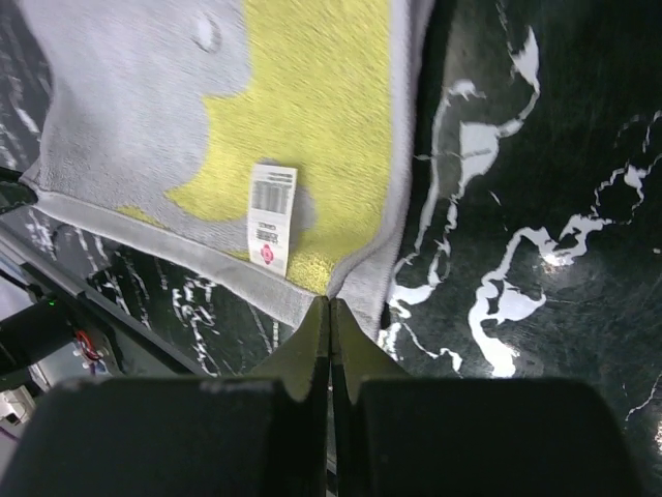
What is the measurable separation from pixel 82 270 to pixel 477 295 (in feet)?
1.365

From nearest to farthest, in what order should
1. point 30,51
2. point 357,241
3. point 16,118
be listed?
point 357,241 < point 30,51 < point 16,118

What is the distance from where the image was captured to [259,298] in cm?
22.0

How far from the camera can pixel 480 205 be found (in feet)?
0.475

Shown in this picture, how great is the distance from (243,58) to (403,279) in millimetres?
115

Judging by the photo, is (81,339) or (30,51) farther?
(81,339)

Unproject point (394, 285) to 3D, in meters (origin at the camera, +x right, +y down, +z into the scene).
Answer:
(0.027, 0.015, 0.185)

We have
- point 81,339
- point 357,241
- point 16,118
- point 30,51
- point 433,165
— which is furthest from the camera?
point 81,339

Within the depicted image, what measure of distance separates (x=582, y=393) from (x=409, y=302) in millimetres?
153

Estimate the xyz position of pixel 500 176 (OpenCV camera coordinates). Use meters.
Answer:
(0.056, -0.026, 0.137)

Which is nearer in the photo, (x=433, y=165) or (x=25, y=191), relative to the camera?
(x=433, y=165)

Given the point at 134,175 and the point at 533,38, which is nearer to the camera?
the point at 533,38

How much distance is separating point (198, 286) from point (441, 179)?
8.08 inches

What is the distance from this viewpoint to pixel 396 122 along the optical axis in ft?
0.479

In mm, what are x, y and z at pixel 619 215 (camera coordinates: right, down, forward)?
(86, -11, 122)

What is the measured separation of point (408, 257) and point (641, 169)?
0.086 m

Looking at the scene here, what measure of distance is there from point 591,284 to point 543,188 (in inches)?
1.45

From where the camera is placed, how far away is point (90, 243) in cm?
37.4

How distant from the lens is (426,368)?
0.198 meters

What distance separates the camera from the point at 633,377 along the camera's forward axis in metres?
0.141

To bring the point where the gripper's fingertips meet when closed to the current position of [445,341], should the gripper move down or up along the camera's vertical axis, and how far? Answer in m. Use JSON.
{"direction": "down", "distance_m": 0.020}

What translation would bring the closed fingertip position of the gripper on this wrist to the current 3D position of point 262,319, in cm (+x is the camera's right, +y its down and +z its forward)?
(-4.6, 2.4, 11.4)

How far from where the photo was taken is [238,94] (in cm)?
17.6

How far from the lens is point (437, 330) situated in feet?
0.601

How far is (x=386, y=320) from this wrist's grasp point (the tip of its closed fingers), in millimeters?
58

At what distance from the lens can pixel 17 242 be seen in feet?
1.703

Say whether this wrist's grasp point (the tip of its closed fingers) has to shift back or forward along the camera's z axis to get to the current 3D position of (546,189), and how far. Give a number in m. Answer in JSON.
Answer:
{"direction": "back", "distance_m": 0.019}
